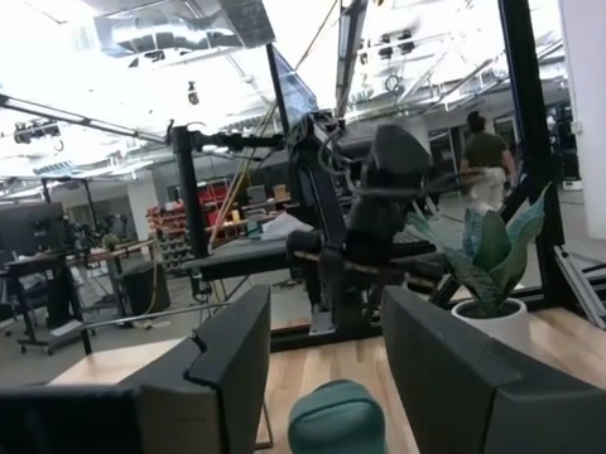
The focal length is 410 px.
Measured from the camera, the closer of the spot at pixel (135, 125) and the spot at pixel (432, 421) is the spot at pixel (432, 421).
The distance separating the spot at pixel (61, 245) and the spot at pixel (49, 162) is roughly one hundred centimetres.
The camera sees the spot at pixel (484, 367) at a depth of six centimetres.
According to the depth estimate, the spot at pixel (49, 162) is four hundred forty-three centimetres from the camera.
